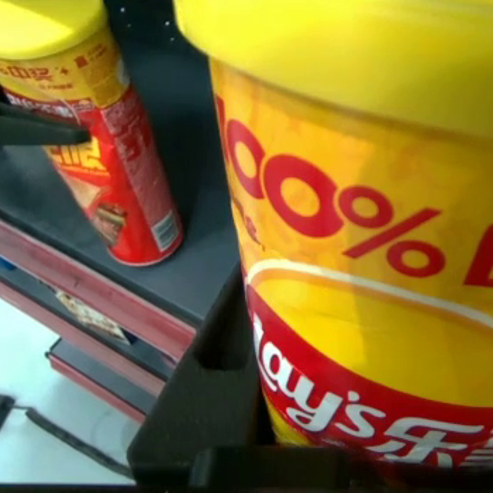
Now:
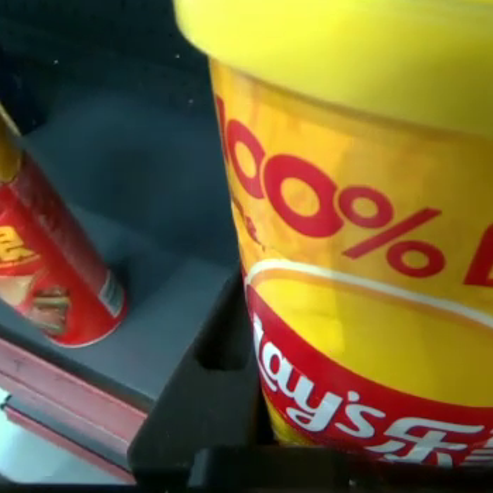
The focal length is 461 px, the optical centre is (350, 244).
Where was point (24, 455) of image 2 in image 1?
[64, 401]
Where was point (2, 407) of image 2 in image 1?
[47, 355]
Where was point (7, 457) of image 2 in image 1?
[50, 401]
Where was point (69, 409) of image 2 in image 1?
[118, 323]
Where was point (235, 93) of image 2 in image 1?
on the gripper
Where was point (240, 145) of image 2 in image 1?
on the gripper
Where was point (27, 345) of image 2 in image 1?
[85, 264]
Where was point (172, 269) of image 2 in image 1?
[213, 209]
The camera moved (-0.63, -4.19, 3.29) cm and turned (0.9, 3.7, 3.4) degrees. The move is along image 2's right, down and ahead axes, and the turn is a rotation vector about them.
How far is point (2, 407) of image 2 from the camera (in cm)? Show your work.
In image 1: (47, 355)
Lens distortion: small
Without the rotation = (47, 355) rotated by (-0.9, -3.7, -3.4) degrees = (9, 388)
Shift in y = 388 - 407 = -19 px
Pixels from centre = 388 - 244 = 144 px
Depth = (focal length * move down - pixels from centre * move ahead) / shift = (461 * (-4.19) - 144 * 3.29) / (-19) = (-1931.59 - 473.76) / (-19) = -2405.35 / (-19) = 126.6 cm
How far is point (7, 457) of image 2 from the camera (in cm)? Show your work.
In image 1: (50, 401)
Lens distortion: small
Without the rotation = (50, 401) rotated by (-0.9, -3.7, -3.4) degrees = (15, 436)
Shift in y = 436 - 457 = -21 px
Pixels from centre = 436 - 244 = 192 px
Depth = (focal length * move down - pixels from centre * move ahead) / shift = (461 * (-4.19) - 192 * 3.29) / (-21) = (-1931.59 - 631.68) / (-21) = -2563.27 / (-21) = 122.1 cm
